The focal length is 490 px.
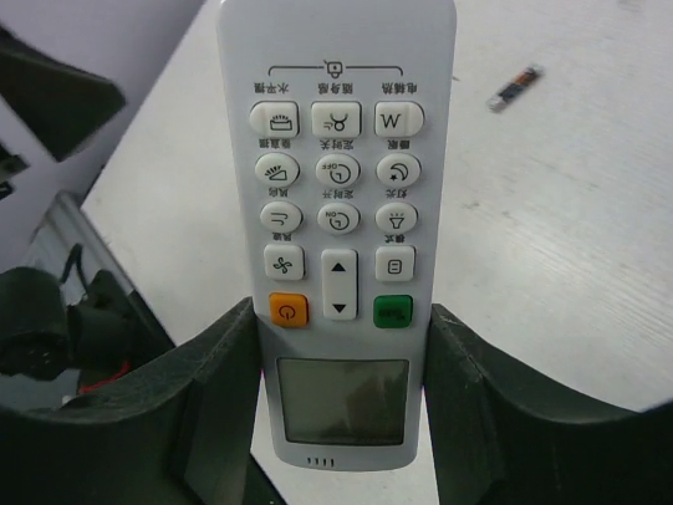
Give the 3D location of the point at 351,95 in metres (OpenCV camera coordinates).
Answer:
(0.003, -0.033, 0.102)

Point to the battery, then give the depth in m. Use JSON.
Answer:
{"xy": [515, 86], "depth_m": 0.350}

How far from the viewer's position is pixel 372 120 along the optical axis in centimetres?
10.4

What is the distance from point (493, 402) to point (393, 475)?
0.942 feet

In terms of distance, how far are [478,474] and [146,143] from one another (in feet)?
2.017

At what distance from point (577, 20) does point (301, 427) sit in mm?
347

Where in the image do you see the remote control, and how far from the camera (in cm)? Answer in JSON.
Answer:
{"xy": [336, 179], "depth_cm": 11.0}

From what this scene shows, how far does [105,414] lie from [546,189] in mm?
319

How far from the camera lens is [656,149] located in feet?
0.963

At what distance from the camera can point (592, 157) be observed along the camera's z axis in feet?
1.029

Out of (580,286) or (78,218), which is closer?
(580,286)

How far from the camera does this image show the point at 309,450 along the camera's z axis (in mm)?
150

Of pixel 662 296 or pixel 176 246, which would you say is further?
pixel 176 246

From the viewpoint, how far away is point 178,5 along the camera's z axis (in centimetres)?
66.2

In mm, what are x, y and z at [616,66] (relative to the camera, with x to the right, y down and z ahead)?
(188, -125, 320)

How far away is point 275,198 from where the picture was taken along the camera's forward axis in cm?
11.4

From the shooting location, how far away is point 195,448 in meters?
0.085

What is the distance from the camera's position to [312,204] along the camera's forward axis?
0.374 feet

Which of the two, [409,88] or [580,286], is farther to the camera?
[580,286]
